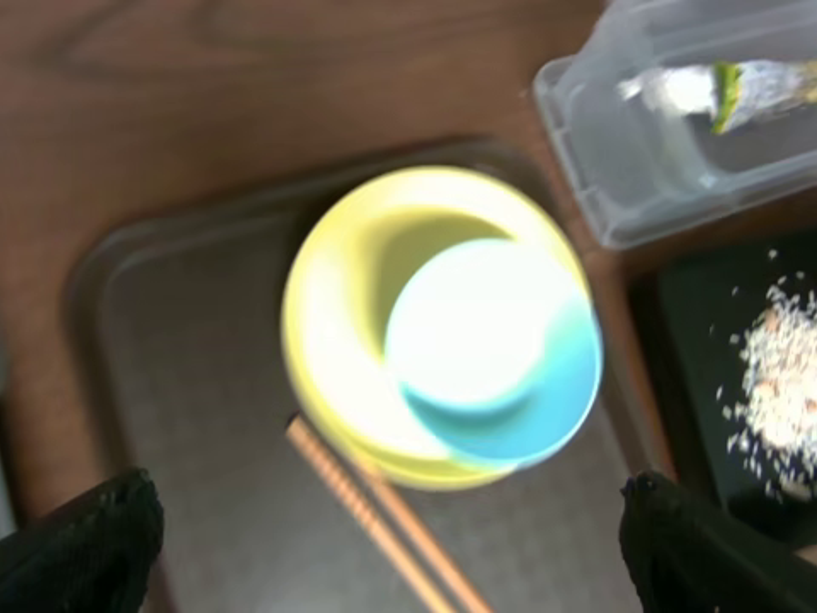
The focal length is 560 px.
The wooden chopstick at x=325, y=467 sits 22.5 cm from the gripper's fingertips.
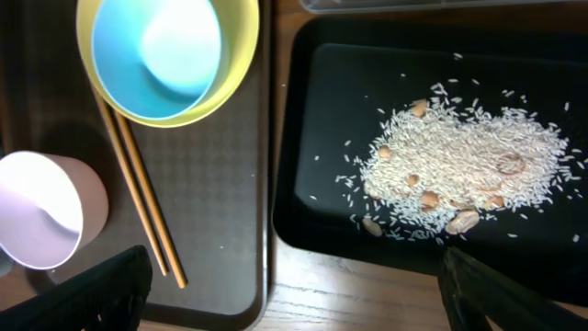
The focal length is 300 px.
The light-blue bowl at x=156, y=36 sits 28.2 cm from the gripper's fingertips.
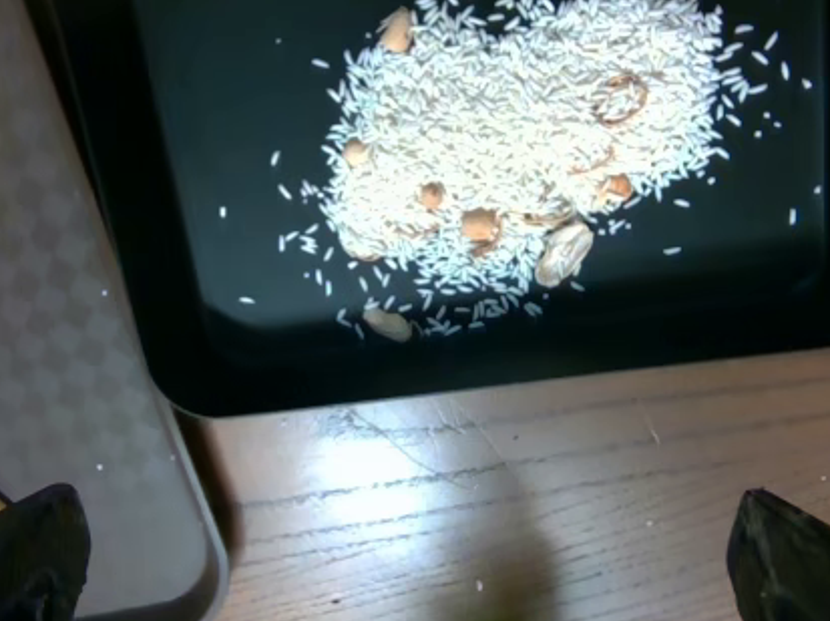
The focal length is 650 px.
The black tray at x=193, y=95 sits 21.3 cm from the gripper's fingertips.
